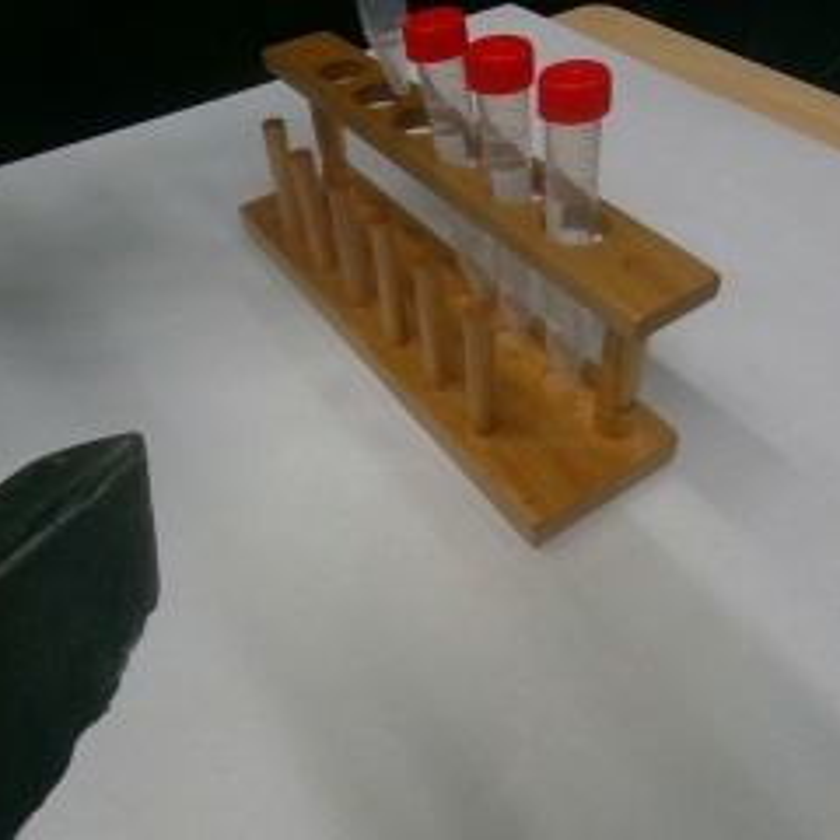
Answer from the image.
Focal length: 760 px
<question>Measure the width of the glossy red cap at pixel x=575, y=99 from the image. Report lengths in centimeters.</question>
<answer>I'd say 1.9 cm.</answer>
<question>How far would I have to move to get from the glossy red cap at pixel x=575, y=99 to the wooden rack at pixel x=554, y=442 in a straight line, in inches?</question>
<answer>Close to 4.6 in.</answer>
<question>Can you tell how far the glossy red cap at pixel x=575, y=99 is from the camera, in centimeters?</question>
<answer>It's roughly 21.0 cm from the lens.</answer>
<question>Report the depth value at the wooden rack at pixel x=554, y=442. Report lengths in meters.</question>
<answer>I'd estimate 0.275 m.</answer>
